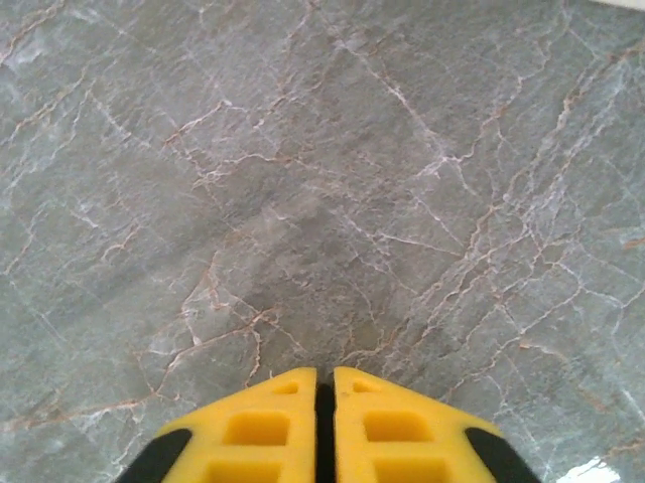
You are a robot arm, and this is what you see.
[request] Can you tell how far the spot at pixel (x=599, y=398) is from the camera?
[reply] 9.2 cm.
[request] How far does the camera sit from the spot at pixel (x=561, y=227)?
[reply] 9.3 cm.
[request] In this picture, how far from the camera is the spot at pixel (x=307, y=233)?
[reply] 9.5 cm.
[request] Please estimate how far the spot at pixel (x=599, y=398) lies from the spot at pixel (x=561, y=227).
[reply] 4.1 cm.
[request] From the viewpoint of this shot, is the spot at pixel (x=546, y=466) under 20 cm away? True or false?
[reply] True.
